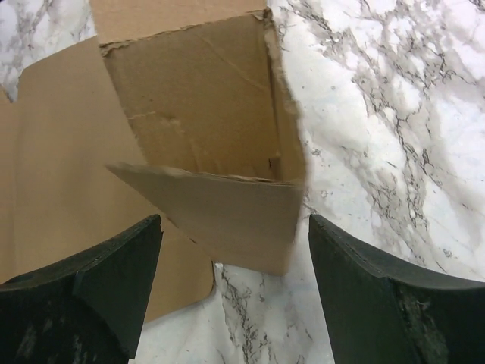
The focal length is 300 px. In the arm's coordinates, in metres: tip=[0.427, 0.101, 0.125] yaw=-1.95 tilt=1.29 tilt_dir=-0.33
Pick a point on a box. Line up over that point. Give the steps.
Box: at (176, 100)
Where the gripper would land: (260, 259)
Offset right in the image ≈ -0.008 m
Offset up in the image ≈ 0.028 m
Image right, in the arm's axes = (cos(yaw), sin(yaw)) = (cos(-1.95), sin(-1.95)) = (-0.370, -0.929)
Image up, in the arm's axes = (-sin(yaw), cos(yaw)) = (0.929, -0.370)
Move = offset right × image right + offset up × image up = -0.008 × (-0.370, -0.929) + 0.028 × (0.929, -0.370) = (0.029, -0.003) m
New position = tip + move = (0.427, 0.101) + (0.029, -0.003) = (0.456, 0.098) m
Length of the move = √(0.029² + (-0.003)²) = 0.029 m
Lined up to begin with (within 0.02 m)? 0.029 ≥ 0.02, so no
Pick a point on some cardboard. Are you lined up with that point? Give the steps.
Cardboard: at (192, 64)
Where the gripper would land: (260, 259)
Offset right in the image ≈ 0.000 m
Offset up in the image ≈ 0.035 m
Image right, in the arm's axes = (cos(yaw), sin(yaw)) = (cos(-1.95), sin(-1.95)) = (-0.370, -0.929)
Image up, in the arm's axes = (-sin(yaw), cos(yaw)) = (0.929, -0.370)
Move = offset right × image right + offset up × image up = 0.000 × (-0.370, -0.929) + 0.035 × (0.929, -0.370) = (0.033, -0.013) m
New position = tip + move = (0.427, 0.101) + (0.033, -0.013) = (0.460, 0.088) m
Length of the move = √(0.033² + (-0.013)²) = 0.035 m
Lined up (within 0.02 m)? 0.035 ≥ 0.02, so no
